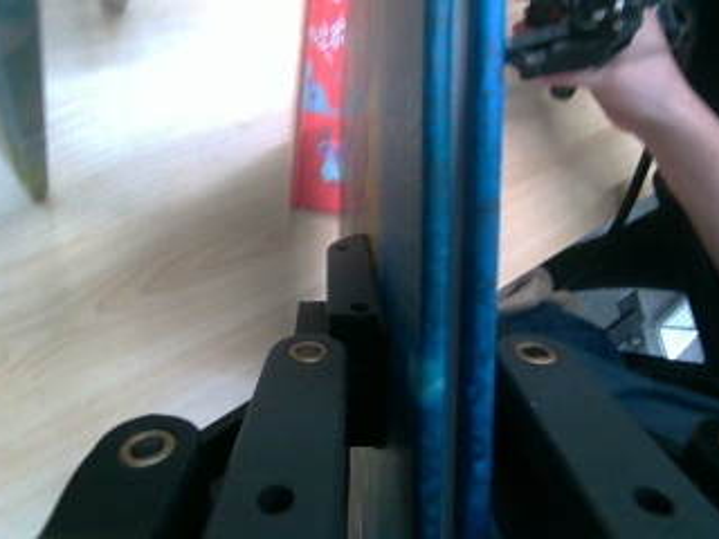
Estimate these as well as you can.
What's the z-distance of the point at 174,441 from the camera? Roughly 0.060 metres
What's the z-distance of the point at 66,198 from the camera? Roughly 0.284 metres
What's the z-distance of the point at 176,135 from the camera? Roughly 0.316 metres
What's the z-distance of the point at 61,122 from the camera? Roughly 0.283 metres
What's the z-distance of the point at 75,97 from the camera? Roughly 0.286 metres
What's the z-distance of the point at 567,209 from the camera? Roughly 0.508 metres
